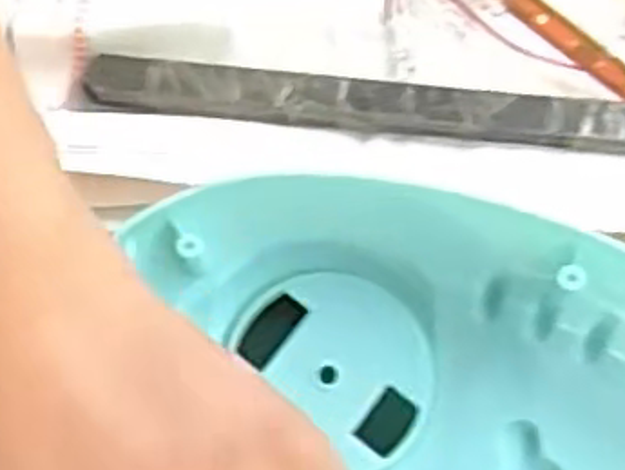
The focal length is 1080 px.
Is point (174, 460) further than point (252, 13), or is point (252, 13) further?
point (252, 13)

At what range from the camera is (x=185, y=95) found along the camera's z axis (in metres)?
0.33

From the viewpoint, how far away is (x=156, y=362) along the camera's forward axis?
202mm

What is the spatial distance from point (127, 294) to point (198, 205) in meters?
0.06

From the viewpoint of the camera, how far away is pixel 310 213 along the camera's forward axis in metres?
0.27

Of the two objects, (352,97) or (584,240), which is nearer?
(584,240)

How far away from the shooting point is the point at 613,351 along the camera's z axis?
271mm

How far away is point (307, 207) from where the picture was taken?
268 millimetres

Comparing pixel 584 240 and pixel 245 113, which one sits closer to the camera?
pixel 584 240

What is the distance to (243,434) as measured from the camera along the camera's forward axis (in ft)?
0.63

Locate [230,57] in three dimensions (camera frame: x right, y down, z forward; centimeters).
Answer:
(-2.6, -5.7, 34.3)

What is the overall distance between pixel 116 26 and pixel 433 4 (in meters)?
0.10

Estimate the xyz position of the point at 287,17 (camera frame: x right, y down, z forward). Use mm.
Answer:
(-8, -71, 348)

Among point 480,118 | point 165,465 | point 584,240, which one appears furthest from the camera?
point 480,118

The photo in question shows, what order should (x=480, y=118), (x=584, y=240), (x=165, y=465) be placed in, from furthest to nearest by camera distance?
1. (x=480, y=118)
2. (x=584, y=240)
3. (x=165, y=465)

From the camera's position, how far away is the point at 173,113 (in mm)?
335

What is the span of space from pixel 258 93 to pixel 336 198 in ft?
0.26

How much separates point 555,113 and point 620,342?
0.09 metres

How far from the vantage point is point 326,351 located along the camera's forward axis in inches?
11.07

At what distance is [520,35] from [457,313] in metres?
0.11

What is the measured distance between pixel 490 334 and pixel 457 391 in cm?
1.7

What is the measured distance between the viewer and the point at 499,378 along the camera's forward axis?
0.28m

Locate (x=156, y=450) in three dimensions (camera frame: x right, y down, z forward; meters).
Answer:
(-0.026, 0.036, 0.185)
